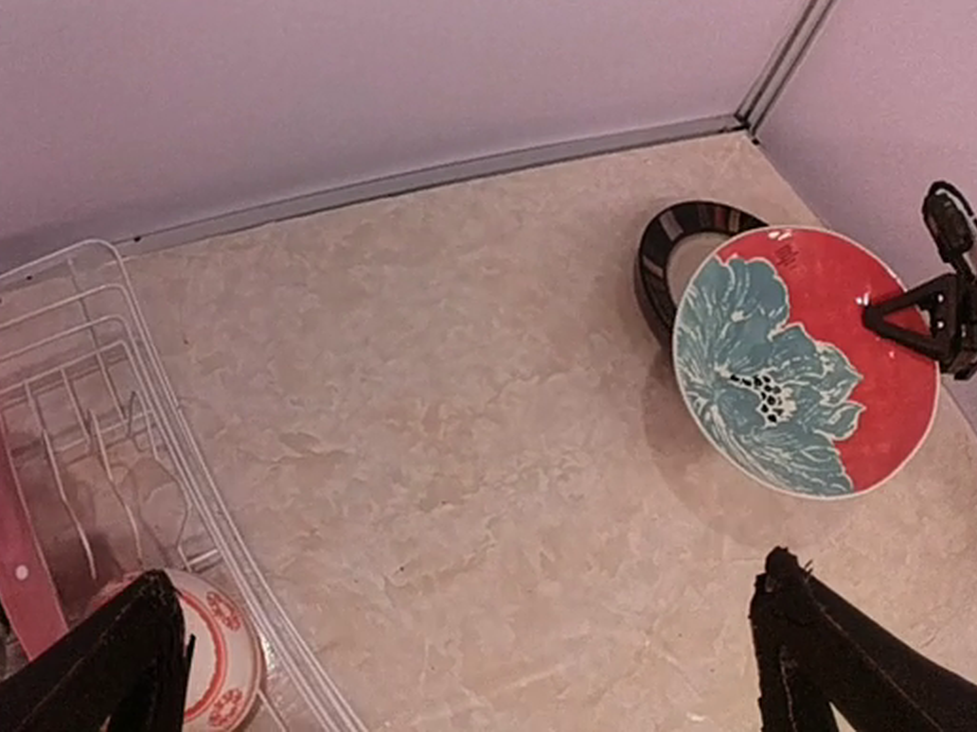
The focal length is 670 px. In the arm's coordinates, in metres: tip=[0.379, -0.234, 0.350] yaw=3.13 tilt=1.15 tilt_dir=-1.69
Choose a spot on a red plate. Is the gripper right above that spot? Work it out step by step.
Red plate: pixel (798, 364)
Where the gripper would land: (346, 703)
Gap right in the picture ~ 0.305 m
Gap up in the picture ~ 0.211 m
Picture right, in the arm's axes = (cos(yaw), sin(yaw)) = (cos(3.13), sin(3.13)) = (-1.000, 0.012)
Picture up, in the arm's axes = (-sin(yaw), cos(yaw)) = (-0.012, -1.000)
Move = gap right * picture right + gap up * picture up = 0.305 * (-1.000, 0.012) + 0.211 * (-0.012, -1.000) = (-0.308, -0.207) m
Target = tip + move = (0.379, -0.234) + (-0.308, -0.207) = (0.071, -0.441) m
Distance to move = sqrt((-0.308)**2 + (-0.207)**2) = 0.371 m
Lined up (within 0.02 m)? 0.371 >= 0.02, so no
